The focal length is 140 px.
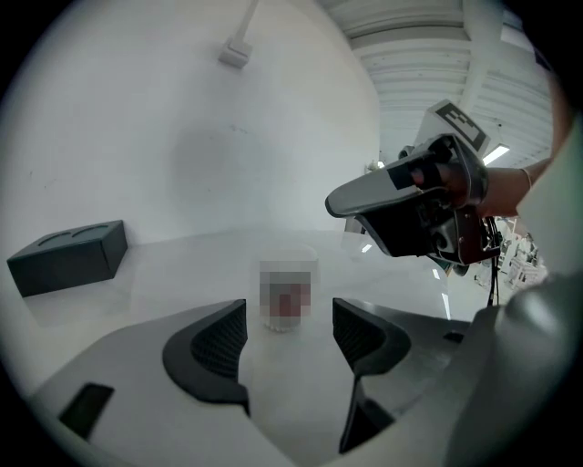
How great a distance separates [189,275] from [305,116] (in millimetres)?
686

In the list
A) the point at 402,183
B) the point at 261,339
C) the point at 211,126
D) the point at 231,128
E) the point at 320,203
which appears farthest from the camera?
the point at 320,203

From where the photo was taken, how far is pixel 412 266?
0.924ft

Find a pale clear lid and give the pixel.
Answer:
(291, 257)

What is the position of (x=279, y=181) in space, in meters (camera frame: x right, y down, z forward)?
(-0.046, -0.191, 0.491)

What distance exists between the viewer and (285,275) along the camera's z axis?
104 mm

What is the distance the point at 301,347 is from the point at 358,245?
14.78 inches

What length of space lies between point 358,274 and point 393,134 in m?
3.534

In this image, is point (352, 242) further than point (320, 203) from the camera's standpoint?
No

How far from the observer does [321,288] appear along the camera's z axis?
0.199 m

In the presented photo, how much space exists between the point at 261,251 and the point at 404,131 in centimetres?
353.6

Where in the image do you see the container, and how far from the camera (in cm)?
(289, 297), 10.9 cm

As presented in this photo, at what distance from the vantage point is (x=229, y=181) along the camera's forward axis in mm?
360

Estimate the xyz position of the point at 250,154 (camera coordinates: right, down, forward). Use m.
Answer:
(-0.125, -0.244, 0.383)

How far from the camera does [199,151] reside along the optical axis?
0.917 feet

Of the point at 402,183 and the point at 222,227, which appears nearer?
the point at 402,183

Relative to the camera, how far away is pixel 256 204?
1.468ft

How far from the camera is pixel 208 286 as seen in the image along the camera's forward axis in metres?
0.172

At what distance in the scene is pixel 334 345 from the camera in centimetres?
11.1
